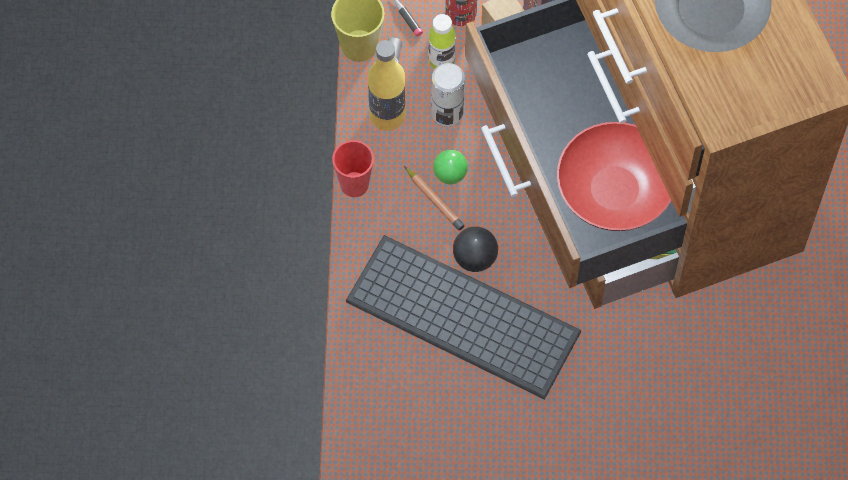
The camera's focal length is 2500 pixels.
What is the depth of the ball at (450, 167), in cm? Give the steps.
Physical size ≈ 5.5 cm
Opposite edges: (433, 167), (467, 167)
Size in pixels = 467 - 433 = 34 px
Depth = focal length * physical size / size in pixels = 2500 * 5.5 / 34 = 404.4 cm
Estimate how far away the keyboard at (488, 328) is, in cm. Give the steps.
Physical size ≈ 35.6 cm
Opposite edges: (365, 268), (562, 364)
Size in pixels = sqrt((562 - 365)^2 + (364 - 268)^2) = 219 px
Depth = focal length * physical size / size in pixels = 2500 * 35.6 / 219 = 406.4 cm
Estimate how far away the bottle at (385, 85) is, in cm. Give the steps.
Physical size ≈ 5.8 cm
Opposite edges: (368, 85), (404, 85)
Size in pixels = 404 - 368 = 36 px
Depth = focal length * physical size / size in pixels = 2500 * 5.8 / 36 = 402.8 cm
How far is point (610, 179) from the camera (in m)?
3.949
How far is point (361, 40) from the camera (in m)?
4.116
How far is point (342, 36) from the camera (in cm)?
412.2
